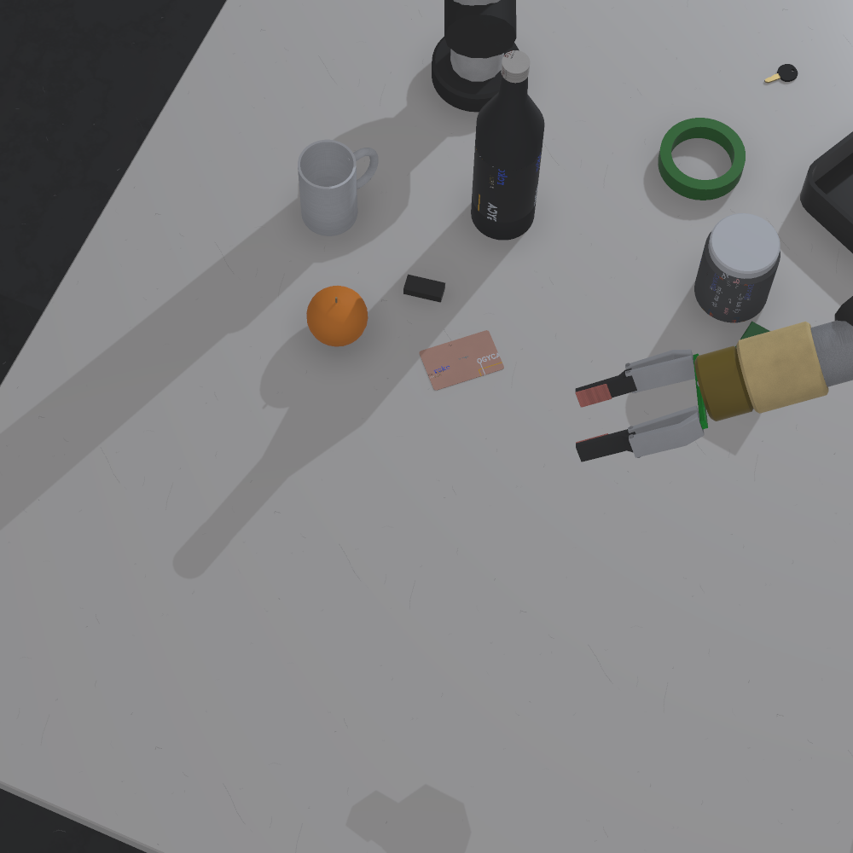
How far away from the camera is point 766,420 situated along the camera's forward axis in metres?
2.316

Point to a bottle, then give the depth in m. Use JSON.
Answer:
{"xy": [507, 155], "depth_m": 2.255}

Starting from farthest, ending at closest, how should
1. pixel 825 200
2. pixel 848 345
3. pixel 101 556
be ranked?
pixel 825 200, pixel 101 556, pixel 848 345

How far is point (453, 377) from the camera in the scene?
2335 mm

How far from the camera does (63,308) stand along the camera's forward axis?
93.24 inches

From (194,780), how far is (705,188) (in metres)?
0.917

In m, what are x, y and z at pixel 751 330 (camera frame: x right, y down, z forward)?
(0.367, -0.109, 2.308)

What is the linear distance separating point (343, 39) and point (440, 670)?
0.834m

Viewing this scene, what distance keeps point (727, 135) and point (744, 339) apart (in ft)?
1.774

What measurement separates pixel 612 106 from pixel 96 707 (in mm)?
964

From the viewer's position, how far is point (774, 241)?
2287mm

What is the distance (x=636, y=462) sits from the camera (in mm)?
2291

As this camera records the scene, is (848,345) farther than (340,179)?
No

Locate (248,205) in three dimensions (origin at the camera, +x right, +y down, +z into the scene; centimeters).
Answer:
(-21.2, -26.4, 243.3)

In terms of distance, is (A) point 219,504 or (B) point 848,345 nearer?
(B) point 848,345

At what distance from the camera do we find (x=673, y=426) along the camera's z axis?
6.410 feet

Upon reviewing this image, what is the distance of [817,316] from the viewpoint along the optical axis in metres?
2.377

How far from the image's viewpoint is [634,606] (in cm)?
221.6
